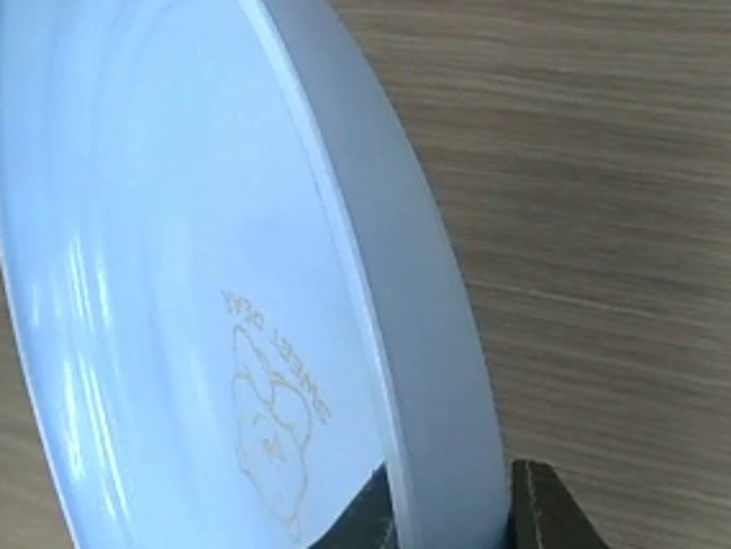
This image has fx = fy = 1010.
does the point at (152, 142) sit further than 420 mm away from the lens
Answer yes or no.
no
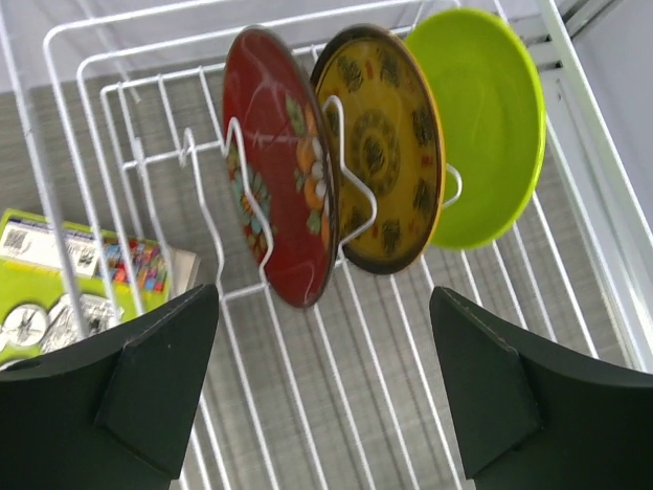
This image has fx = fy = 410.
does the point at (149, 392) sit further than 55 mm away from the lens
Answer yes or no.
yes
